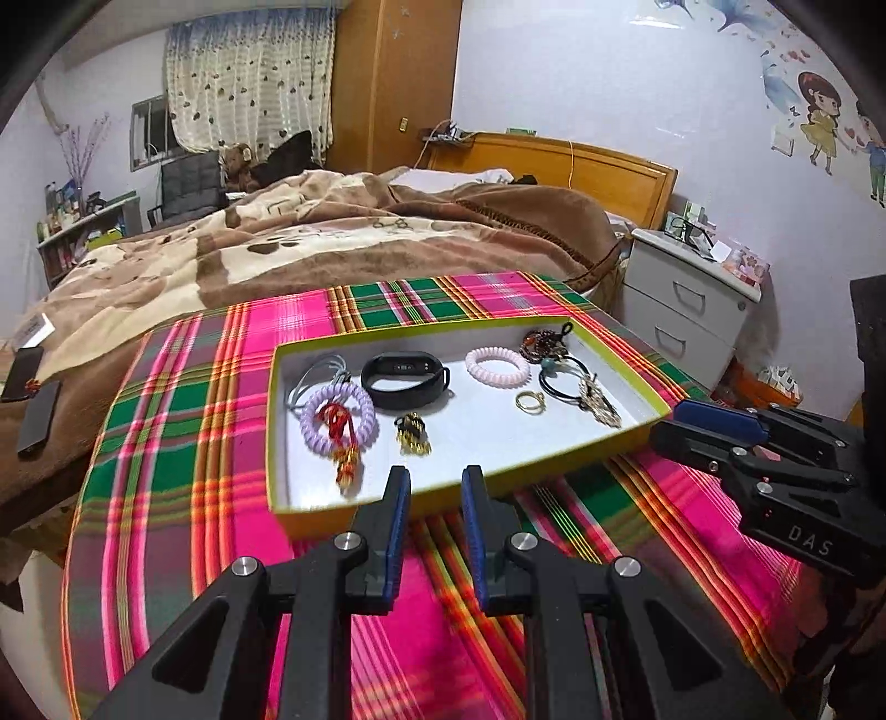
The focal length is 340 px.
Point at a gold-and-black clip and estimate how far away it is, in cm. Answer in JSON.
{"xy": [411, 433], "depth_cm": 21.8}
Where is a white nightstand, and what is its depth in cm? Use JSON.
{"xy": [693, 310], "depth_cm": 70.7}
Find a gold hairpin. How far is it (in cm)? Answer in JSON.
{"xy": [587, 391], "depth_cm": 27.5}
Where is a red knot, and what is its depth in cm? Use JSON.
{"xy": [339, 424], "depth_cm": 20.7}
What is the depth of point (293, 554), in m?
0.154
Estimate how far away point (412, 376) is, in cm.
27.9
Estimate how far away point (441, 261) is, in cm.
67.6
